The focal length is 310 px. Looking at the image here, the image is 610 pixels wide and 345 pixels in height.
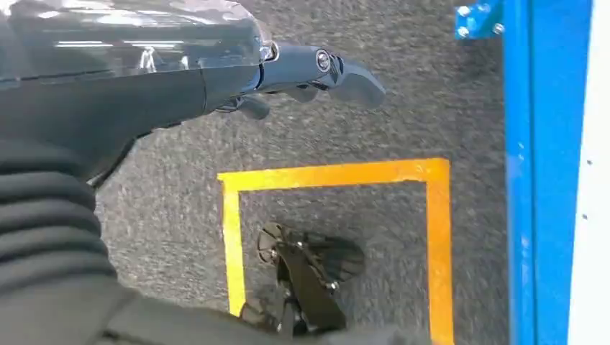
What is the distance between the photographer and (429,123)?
0.988ft

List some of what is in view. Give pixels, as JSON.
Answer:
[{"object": "yellow square", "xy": [330, 176]}, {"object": "blue post", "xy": [547, 179]}]
